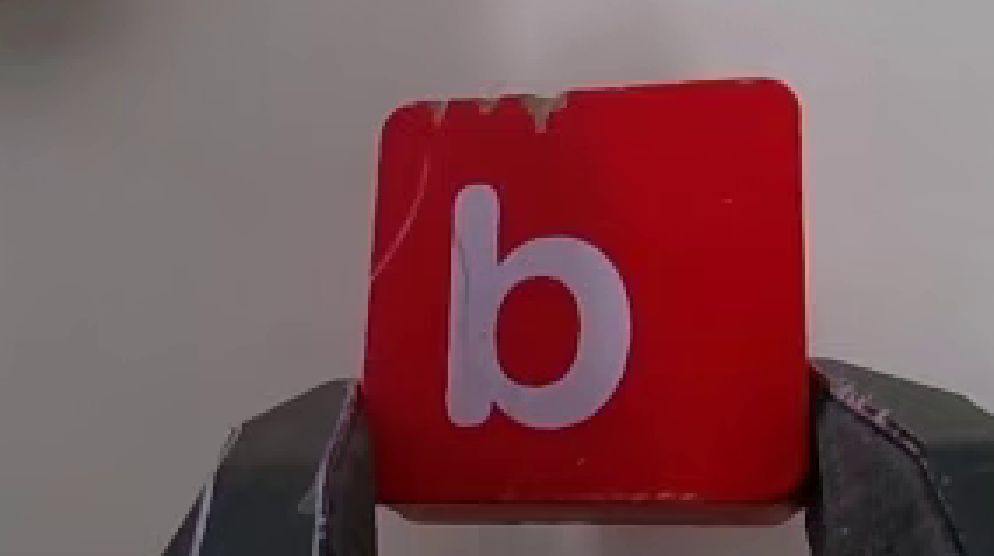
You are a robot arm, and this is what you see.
- the red letter block at pixel (589,253) observed depth: 0.104 meters.
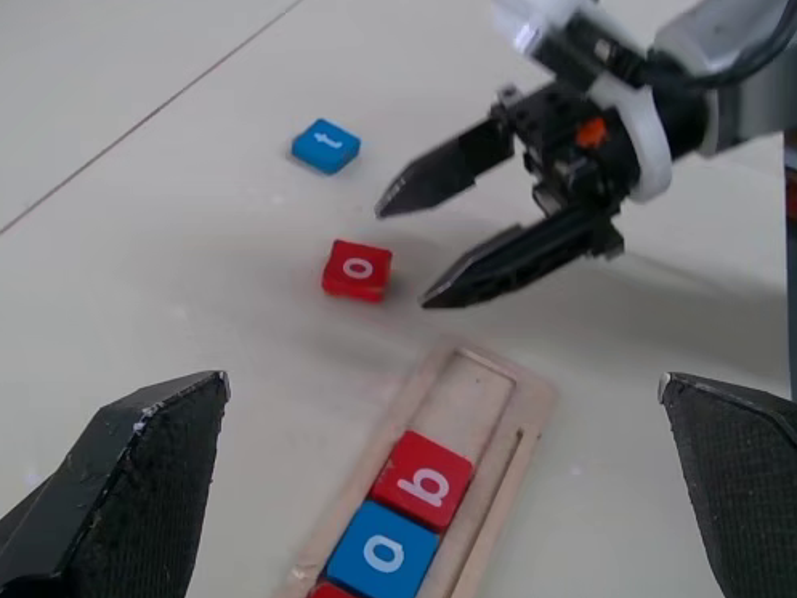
- the blue block at pixel (382,558) observed depth: 0.222 meters.
